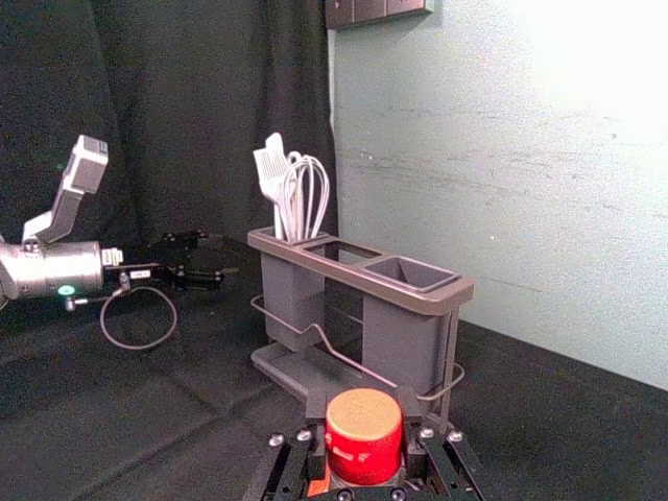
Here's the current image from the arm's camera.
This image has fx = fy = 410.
What distance separates pixel (123, 361) from pixel (183, 113)? Answer in inches. Answer in JSON.
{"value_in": 22.5}
Compared with pixel (473, 260), is pixel (617, 61) farther from the camera? Answer in JSON.
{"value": false}
Need the closer of pixel (510, 385) and pixel (543, 144) to the camera. Answer in JSON.
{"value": "pixel (510, 385)"}
depth of pixel (183, 113)
Answer in inches. Answer in JSON.
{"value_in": 33.9}
Distance of pixel (244, 269) from the lens? Answer in inches. Answer in JSON.
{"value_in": 27.9}
